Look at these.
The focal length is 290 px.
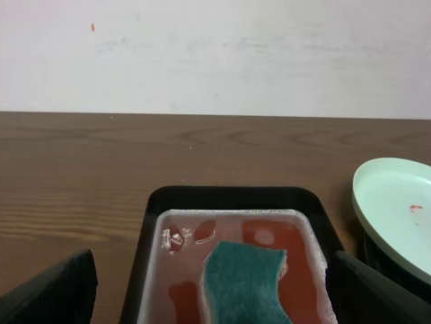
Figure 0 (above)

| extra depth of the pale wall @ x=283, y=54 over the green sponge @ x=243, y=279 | 0.299 metres. |
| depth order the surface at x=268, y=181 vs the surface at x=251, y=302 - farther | The surface at x=268, y=181. |
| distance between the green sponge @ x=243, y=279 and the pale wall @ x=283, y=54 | 0.434 metres. |
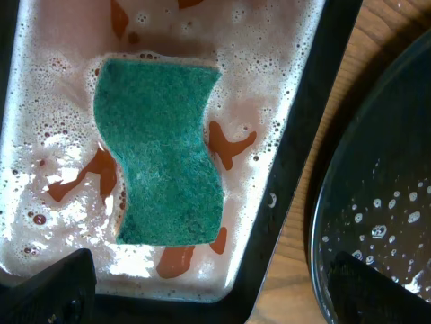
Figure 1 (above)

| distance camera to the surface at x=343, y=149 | 0.213 metres. |
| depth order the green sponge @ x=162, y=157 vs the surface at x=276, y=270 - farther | The surface at x=276, y=270. |
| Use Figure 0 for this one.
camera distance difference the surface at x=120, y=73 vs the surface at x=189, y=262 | 0.266 metres. |
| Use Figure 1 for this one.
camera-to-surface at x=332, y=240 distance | 0.250 metres. |
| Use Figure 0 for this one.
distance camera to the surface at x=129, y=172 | 0.417 metres. |
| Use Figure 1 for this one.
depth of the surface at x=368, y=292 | 0.073 metres. |
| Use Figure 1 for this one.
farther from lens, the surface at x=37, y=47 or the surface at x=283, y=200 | The surface at x=283, y=200. |
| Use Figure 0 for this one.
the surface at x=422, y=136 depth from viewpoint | 0.558 metres. |
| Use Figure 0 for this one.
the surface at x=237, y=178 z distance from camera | 0.414 metres. |
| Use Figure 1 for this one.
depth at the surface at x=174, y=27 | 0.177 metres. |
